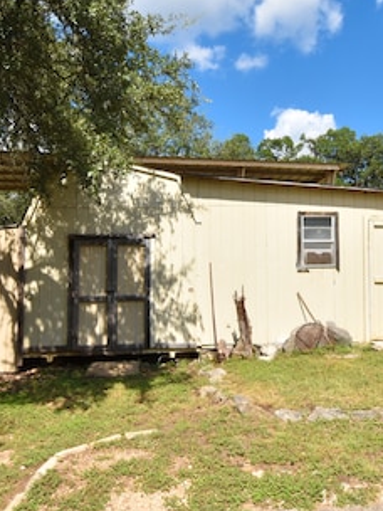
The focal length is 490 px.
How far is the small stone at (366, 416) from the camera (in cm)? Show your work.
Edge pixels: (350, 415), (379, 415)
Physical size ≈ 28.9 cm
Apparent size = 379 - 350 = 29 px
Depth = focal length × physical size / apparent size = 490 × 28.9 / 29 = 488.3 cm
